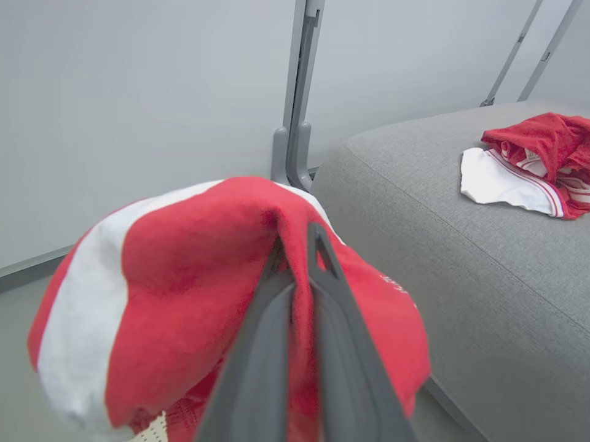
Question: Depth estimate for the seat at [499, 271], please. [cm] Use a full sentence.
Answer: Measured from the camera, the seat at [499, 271] is 34.6 centimetres away.

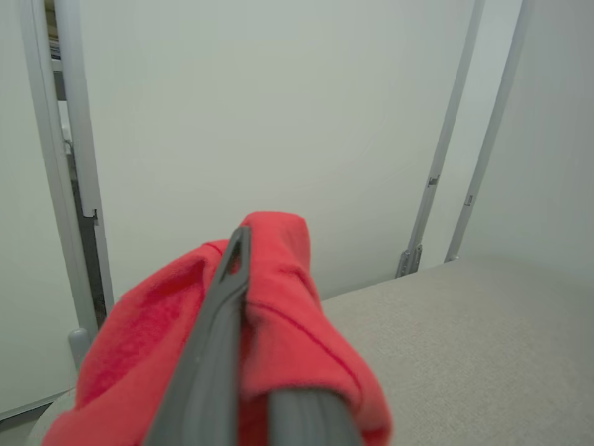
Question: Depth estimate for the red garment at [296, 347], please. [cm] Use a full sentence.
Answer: Measured from the camera, the red garment at [296, 347] is 6.5 centimetres away.

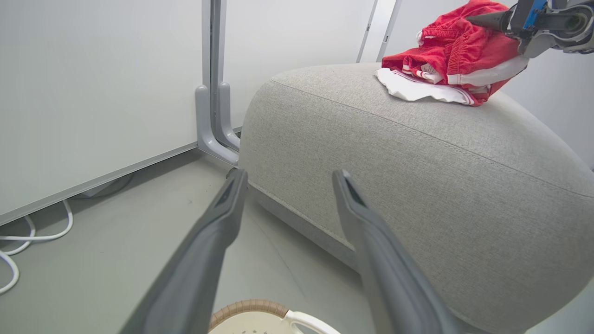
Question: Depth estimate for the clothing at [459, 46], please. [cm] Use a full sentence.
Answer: Measured from the camera, the clothing at [459, 46] is 35.3 centimetres away.

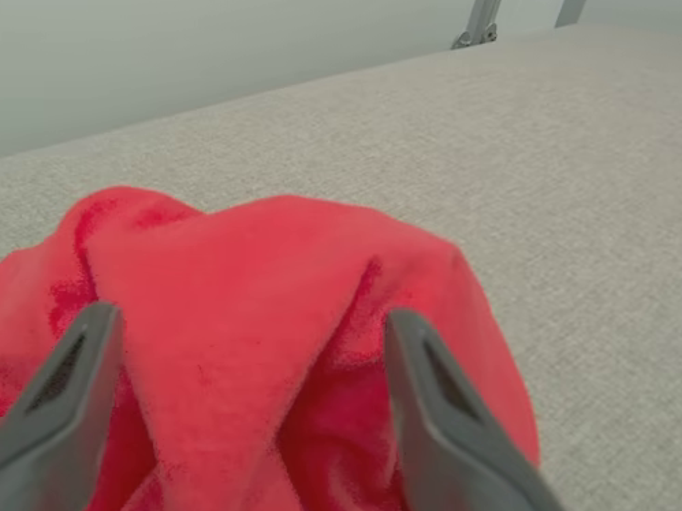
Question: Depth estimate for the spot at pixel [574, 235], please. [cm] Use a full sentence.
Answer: Measured from the camera, the spot at pixel [574, 235] is 35.9 centimetres away.

